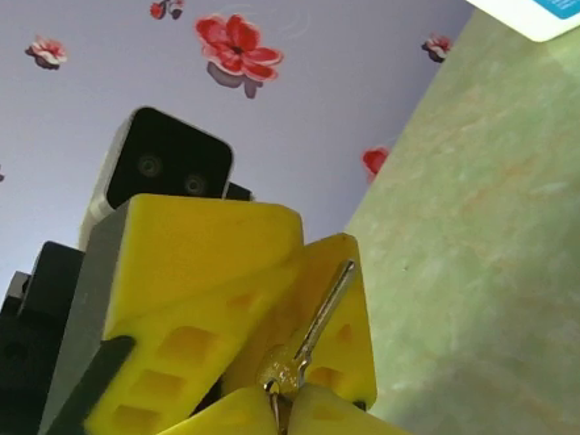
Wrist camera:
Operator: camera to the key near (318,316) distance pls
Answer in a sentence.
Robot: The key near (318,316) is at a depth of 99 mm.
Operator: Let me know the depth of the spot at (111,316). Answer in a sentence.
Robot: The depth of the spot at (111,316) is 88 mm.
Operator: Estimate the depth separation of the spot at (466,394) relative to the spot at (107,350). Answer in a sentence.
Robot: Seen from the camera, the spot at (466,394) lies further off than the spot at (107,350) by about 220 mm.
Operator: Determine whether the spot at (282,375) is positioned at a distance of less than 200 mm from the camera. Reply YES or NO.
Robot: YES
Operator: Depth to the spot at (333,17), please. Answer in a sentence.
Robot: The spot at (333,17) has a depth from the camera of 674 mm.
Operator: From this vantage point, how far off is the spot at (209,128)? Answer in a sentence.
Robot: The range from the camera to the spot at (209,128) is 659 mm.
